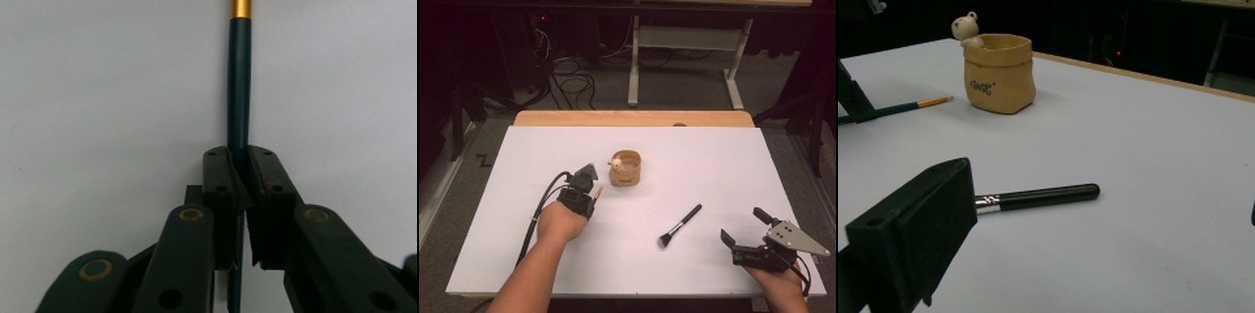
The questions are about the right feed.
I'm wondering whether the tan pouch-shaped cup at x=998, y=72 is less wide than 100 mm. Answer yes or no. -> Yes
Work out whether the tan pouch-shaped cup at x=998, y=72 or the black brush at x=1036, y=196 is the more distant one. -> The tan pouch-shaped cup
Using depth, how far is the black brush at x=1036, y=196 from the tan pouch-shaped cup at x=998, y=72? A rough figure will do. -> 170 mm
